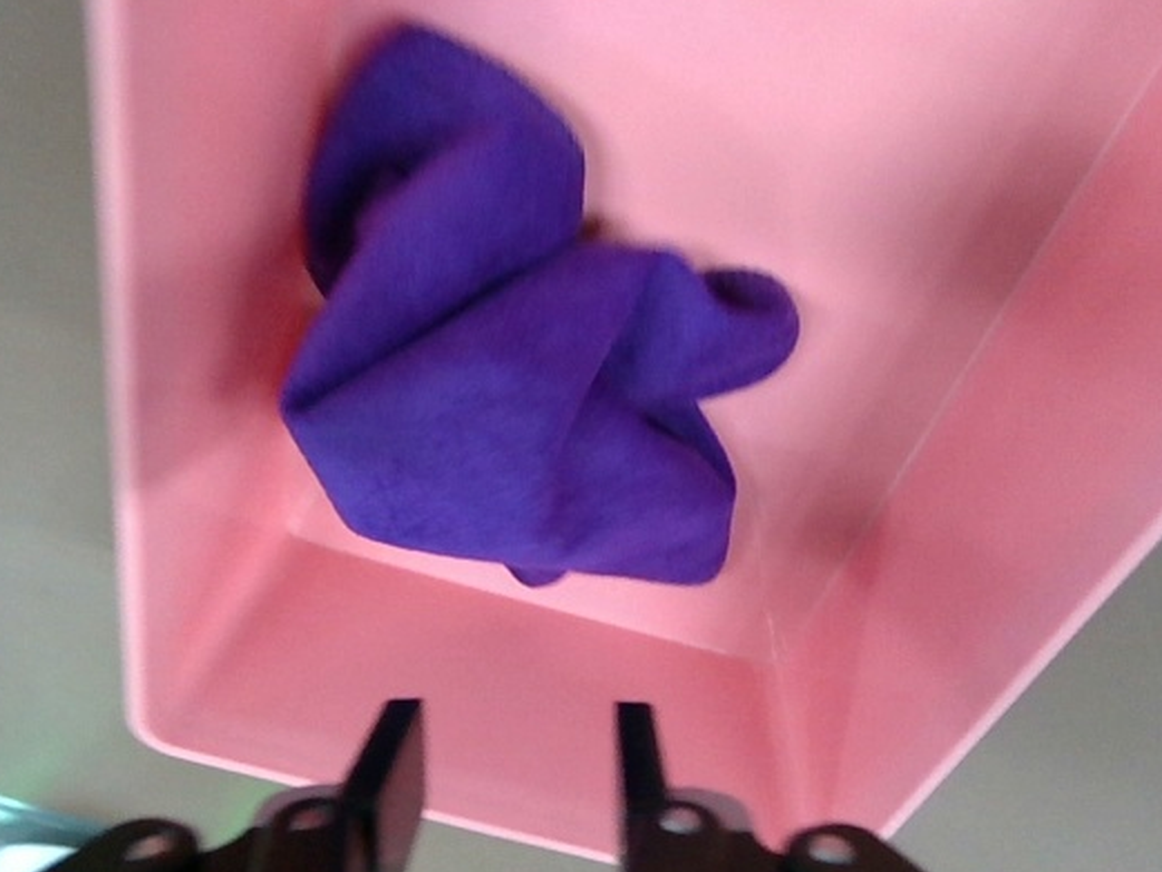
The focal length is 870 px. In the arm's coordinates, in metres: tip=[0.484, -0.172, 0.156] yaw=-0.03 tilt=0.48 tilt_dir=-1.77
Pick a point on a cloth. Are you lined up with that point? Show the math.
Cloth: at (502, 373)
Where the gripper would land: (571, 434)
Error right in the picture ≈ -0.018 m
Error up in the picture ≈ 0.024 m
Picture right, in the arm's axes = (cos(yaw), sin(yaw)) = (cos(-0.03), sin(-0.03)) = (1.000, -0.030)
Picture up, in the arm's axes = (-sin(yaw), cos(yaw)) = (0.030, 1.000)
Move = error right * picture right + error up * picture up = -0.018 * (1.000, -0.030) + 0.024 * (0.030, 1.000) = (-0.017, 0.025) m
Target = tip + move = (0.484, -0.172) + (-0.017, 0.025) = (0.467, -0.147) m
Distance to move = sqrt((-0.017)^2 + 0.025^2) = 0.030 m
Lined up (within 0.02 m)? 0.030 >= 0.02, so no
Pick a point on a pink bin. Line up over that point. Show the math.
Pink bin: at (989, 123)
Where the gripper would land: (571, 434)
Error right in the picture ≈ 0.115 m
Error up in the picture ≈ 0.080 m
Picture right, in the arm's axes = (cos(yaw), sin(yaw)) = (cos(-0.03), sin(-0.03)) = (1.000, -0.030)
Picture up, in the arm's axes = (-sin(yaw), cos(yaw)) = (0.030, 1.000)
Move = error right * picture right + error up * picture up = 0.115 * (1.000, -0.030) + 0.080 * (0.030, 1.000) = (0.117, 0.077) m
Target = tip + move = (0.484, -0.172) + (0.117, 0.077) = (0.601, -0.095) m
Distance to move = sqrt(0.117^2 + 0.077^2) = 0.140 m
Already lined up (within 0.02 m)? 0.140 >= 0.02, so no
